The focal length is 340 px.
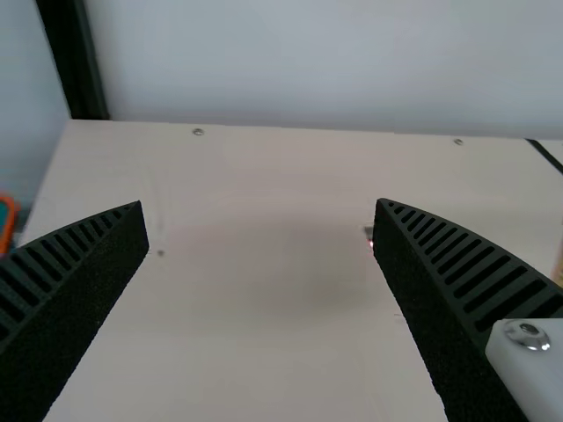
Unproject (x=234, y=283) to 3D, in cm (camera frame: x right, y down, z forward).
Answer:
(-4.6, 7.7, 33.8)

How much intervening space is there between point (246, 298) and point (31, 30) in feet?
1.342

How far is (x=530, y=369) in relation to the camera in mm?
58

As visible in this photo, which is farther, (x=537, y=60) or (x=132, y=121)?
(x=537, y=60)

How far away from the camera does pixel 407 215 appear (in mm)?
112

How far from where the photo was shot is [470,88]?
23.69 inches

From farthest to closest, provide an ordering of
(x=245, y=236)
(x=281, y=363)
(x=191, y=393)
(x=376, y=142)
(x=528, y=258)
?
(x=376, y=142) > (x=528, y=258) > (x=245, y=236) > (x=281, y=363) > (x=191, y=393)

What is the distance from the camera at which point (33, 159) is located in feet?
1.748

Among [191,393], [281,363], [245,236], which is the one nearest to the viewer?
[191,393]

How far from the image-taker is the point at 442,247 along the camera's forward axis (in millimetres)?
94

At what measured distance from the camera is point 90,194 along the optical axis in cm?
37.8

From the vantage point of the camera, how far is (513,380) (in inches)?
2.33

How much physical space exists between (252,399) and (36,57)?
47.4 cm

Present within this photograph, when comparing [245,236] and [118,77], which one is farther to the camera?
[118,77]

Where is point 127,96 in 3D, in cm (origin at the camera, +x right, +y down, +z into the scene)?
(-22.4, -15.8, 49.4)

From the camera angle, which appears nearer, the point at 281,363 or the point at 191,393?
the point at 191,393

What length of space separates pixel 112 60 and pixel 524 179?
0.649 m

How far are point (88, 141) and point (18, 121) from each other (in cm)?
14.5

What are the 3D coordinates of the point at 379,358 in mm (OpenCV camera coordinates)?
(91, 141, 316)

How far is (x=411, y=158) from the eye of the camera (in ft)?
1.760

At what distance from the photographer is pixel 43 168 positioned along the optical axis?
1.796 feet

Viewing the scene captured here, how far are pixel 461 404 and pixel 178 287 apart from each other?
0.944ft

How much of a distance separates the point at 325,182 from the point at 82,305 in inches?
15.49
